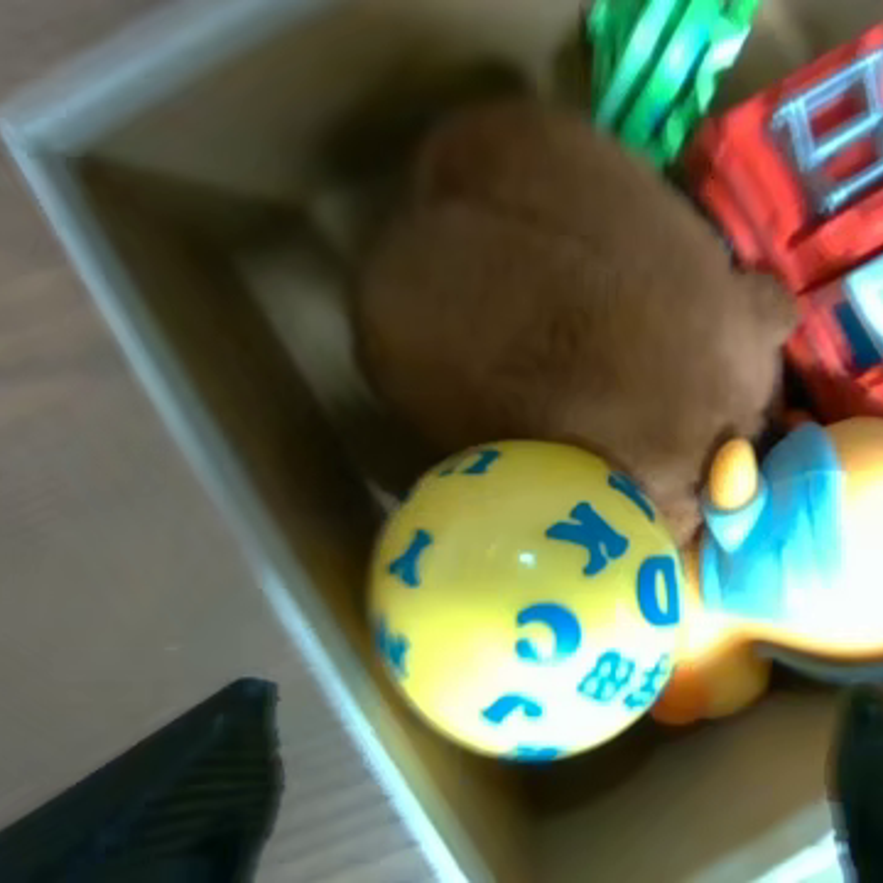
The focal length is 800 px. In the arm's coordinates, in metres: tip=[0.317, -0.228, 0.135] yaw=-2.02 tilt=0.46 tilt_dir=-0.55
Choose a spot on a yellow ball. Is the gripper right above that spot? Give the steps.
Yellow ball: pixel (526, 602)
Going straight down, the gripper lands at: (528, 636)
Offset right in the picture ≈ 0.000 m
Offset up in the picture ≈ 0.005 m
Picture right, in the arm's axes = (cos(yaw), sin(yaw)) = (cos(-2.02), sin(-2.02)) = (-0.434, -0.901)
Picture up, in the arm's axes = (-sin(yaw), cos(yaw)) = (0.901, -0.434)
Move = offset right × picture right + offset up × picture up = 0.000 × (-0.434, -0.901) + 0.005 × (0.901, -0.434) = (0.005, -0.002) m
Target = tip + move = (0.317, -0.228) + (0.005, -0.002) = (0.322, -0.230) m
Distance to move = √(0.005² + (-0.002)²) = 0.005 m
Lined up (within 0.02 m)? 0.005 < 0.02, so yes
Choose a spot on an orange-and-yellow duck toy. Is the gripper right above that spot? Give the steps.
Orange-and-yellow duck toy: pixel (857, 553)
Going straight down, the gripper lands at: (528, 636)
Offset right in the picture ≈ 0.068 m
Offset up in the picture ≈ 0.012 m
Picture right, in the arm's axes = (cos(yaw), sin(yaw)) = (cos(-2.02), sin(-2.02)) = (-0.434, -0.901)
Picture up, in the arm's axes = (-sin(yaw), cos(yaw)) = (0.901, -0.434)
Move = offset right × picture right + offset up × picture up = 0.068 × (-0.434, -0.901) + 0.012 × (0.901, -0.434) = (-0.019, -0.066) m
Target = tip + move = (0.317, -0.228) + (-0.019, -0.066) = (0.298, -0.294) m
Distance to move = √((-0.019)² + (-0.066)²) = 0.069 m
Lined up (within 0.02 m)? 0.069 ≥ 0.02, so no
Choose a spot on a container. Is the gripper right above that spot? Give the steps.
Container: pixel (148, 347)
Going straight down, the gripper lands at: (528, 636)
Offset right in the picture ≈ -0.066 m
Offset up in the picture ≈ 0.049 m
Picture right, in the arm's axes = (cos(yaw), sin(yaw)) = (cos(-2.02), sin(-2.02)) = (-0.434, -0.901)
Picture up, in the arm's axes = (-sin(yaw), cos(yaw)) = (0.901, -0.434)
Move = offset right × picture right + offset up × picture up = -0.066 × (-0.434, -0.901) + 0.049 × (0.901, -0.434) = (0.073, 0.038) m
Target = tip + move = (0.317, -0.228) + (0.073, 0.038) = (0.390, -0.190) m
Distance to move = √(0.073² + 0.038²) = 0.082 m
Lined up (within 0.02 m)? 0.082 ≥ 0.02, so no
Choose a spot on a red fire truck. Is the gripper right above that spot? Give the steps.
Red fire truck: pixel (881, 224)
Going straight down, the gripper lands at: (528, 636)
Offset right in the picture ≈ 0.077 m
Offset up in the picture ≈ 0.082 m
Picture right, in the arm's axes = (cos(yaw), sin(yaw)) = (cos(-2.02), sin(-2.02)) = (-0.434, -0.901)
Picture up, in the arm's axes = (-sin(yaw), cos(yaw)) = (0.901, -0.434)
Move = offset right × picture right + offset up × picture up = 0.077 × (-0.434, -0.901) + 0.082 × (0.901, -0.434) = (0.040, -0.105) m
Target = tip + move = (0.317, -0.228) + (0.040, -0.105) = (0.357, -0.333) m
Distance to move = √(0.040² + (-0.105)²) = 0.112 m
Lined up (within 0.02 m)? 0.112 ≥ 0.02, so no
